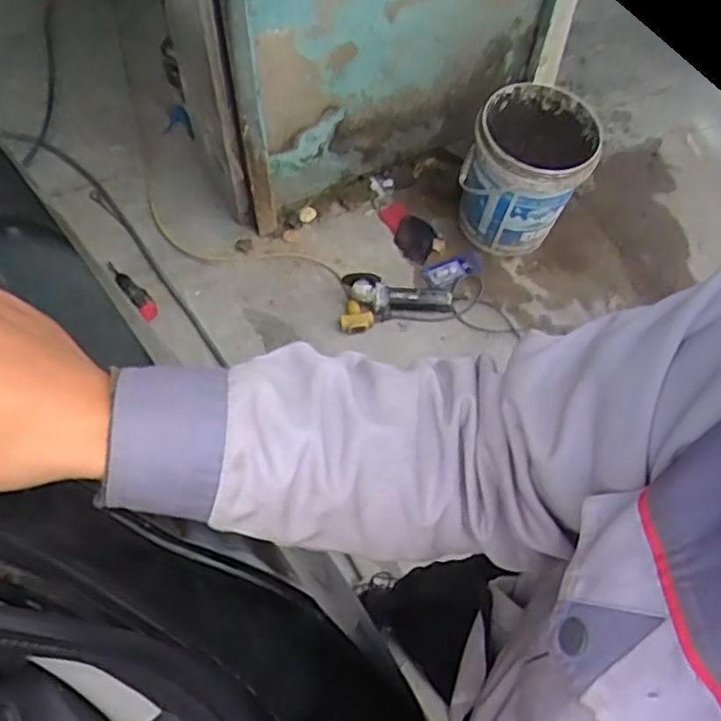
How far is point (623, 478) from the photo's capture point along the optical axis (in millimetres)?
300

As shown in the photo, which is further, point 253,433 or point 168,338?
point 168,338

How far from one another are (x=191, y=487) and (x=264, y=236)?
152.1cm

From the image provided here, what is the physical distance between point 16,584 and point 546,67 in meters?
1.80

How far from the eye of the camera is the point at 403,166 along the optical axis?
6.284ft

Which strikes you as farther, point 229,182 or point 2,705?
point 229,182

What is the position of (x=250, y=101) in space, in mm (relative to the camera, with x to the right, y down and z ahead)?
(-235, -554, 1472)

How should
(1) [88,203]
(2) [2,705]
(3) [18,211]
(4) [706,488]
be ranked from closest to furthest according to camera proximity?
(4) [706,488] → (2) [2,705] → (3) [18,211] → (1) [88,203]

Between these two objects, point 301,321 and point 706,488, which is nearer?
point 706,488

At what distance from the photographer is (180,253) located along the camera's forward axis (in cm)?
177.0

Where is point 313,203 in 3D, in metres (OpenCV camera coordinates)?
(-0.126, -0.423, 1.848)

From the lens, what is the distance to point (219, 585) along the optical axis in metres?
0.54

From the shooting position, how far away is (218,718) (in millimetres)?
517

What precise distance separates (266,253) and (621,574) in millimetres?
1597

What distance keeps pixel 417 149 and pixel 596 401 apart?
168.4 centimetres

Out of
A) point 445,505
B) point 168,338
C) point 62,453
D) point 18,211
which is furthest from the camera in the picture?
point 168,338

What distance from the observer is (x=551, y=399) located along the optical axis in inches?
13.13

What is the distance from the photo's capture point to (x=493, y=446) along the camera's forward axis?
35.9 centimetres

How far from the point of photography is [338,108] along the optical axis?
1630 mm

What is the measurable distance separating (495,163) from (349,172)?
1.461ft

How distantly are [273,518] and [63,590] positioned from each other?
0.673 ft

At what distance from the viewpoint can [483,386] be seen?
0.37 meters

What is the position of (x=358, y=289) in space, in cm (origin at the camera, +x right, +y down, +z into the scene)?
(-0.5, -17.4, 167.9)
